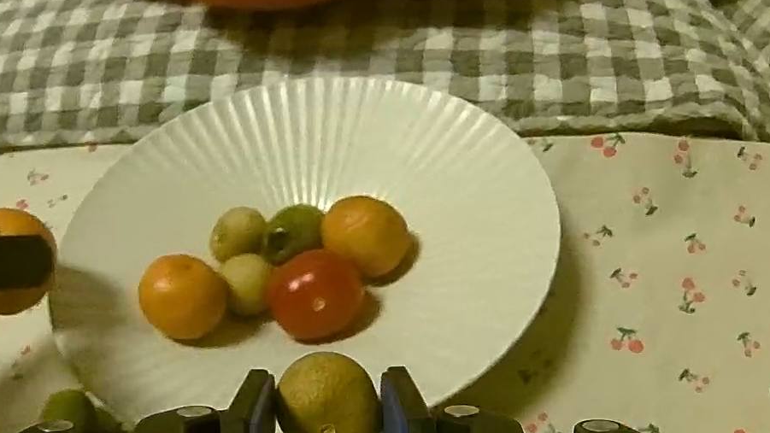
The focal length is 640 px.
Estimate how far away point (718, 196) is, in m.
0.271
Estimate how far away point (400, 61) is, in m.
0.343
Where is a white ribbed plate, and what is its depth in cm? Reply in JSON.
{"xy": [470, 190], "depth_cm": 27.3}
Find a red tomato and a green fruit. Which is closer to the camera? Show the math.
Red tomato: pixel (314, 294), depth ≈ 23.6 cm
Green fruit: pixel (295, 231), depth ≈ 26.6 cm
Compare the depths: 23.6 < 26.6
Closer: red tomato
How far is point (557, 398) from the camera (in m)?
0.222
